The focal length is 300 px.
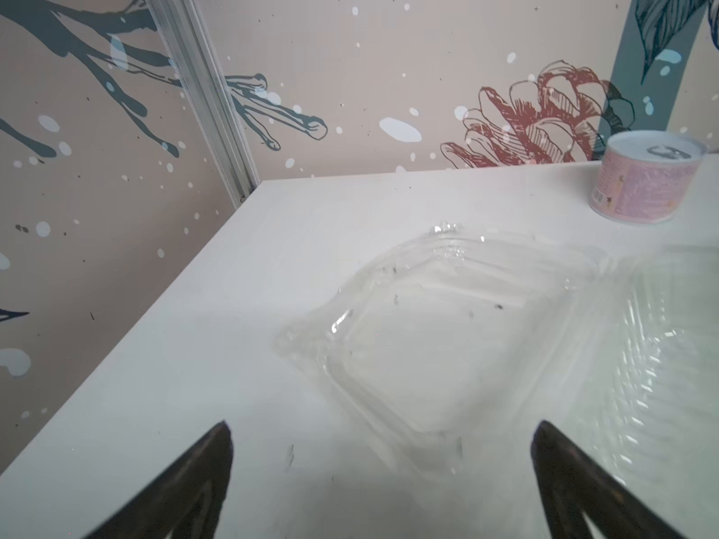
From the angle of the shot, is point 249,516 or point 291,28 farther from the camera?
point 291,28

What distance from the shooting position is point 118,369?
0.844 ft

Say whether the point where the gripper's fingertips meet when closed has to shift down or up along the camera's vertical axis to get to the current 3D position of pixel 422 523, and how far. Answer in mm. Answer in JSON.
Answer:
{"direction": "down", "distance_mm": 69}

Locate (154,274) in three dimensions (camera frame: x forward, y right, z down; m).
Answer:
(0.391, -0.249, 0.005)

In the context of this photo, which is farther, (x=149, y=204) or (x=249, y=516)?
(x=149, y=204)

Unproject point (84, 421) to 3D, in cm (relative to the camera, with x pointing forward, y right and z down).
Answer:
(22.7, -19.0, 9.9)

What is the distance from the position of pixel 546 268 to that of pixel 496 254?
0.144 feet

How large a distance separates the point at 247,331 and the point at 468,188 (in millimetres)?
306

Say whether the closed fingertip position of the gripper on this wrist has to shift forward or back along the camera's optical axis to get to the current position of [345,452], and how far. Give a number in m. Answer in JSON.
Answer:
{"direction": "forward", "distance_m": 0.085}

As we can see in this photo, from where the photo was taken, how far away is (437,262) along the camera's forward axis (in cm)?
28.9

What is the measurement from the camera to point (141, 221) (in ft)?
1.23

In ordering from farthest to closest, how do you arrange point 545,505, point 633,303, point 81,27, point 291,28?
point 291,28
point 81,27
point 633,303
point 545,505

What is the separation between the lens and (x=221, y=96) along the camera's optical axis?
0.46 meters

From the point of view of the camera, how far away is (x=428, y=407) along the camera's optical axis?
19.0cm

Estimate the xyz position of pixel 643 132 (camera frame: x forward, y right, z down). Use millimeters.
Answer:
(289, 293, -133)

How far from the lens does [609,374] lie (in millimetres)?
184

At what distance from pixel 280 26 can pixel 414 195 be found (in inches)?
10.82

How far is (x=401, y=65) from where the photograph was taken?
1.332 ft

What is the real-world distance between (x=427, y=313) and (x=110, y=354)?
0.875 feet

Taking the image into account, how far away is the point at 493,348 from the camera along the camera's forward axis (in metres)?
0.21

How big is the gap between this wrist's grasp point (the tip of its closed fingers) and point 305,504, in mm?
103

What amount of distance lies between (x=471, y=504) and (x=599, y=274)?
0.672 ft

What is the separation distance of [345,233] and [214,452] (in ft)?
0.91

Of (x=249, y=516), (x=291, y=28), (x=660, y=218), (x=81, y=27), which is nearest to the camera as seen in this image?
(x=249, y=516)

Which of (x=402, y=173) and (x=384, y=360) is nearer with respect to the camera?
(x=384, y=360)

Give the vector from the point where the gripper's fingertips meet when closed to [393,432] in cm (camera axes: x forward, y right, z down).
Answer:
(8.7, 1.4, 4.3)

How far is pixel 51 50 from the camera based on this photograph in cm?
29.1
